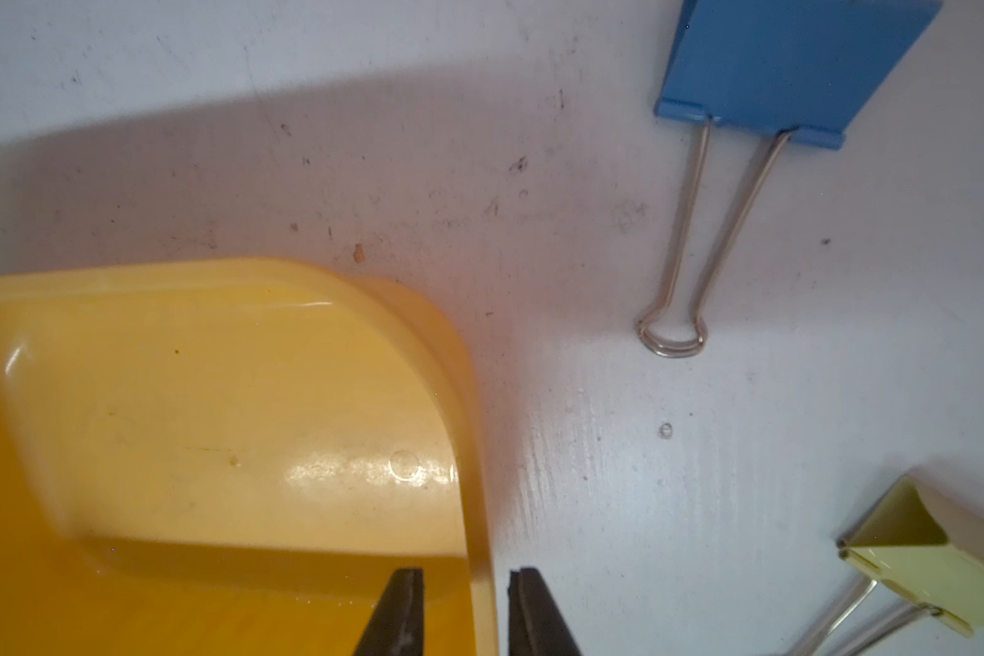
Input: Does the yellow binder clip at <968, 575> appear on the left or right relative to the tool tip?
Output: Right.
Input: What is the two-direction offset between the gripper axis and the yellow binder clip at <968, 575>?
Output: Right: 15.0 cm, down: 2.6 cm.
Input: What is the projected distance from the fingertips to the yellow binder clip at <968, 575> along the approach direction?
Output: Roughly 2.5 cm.
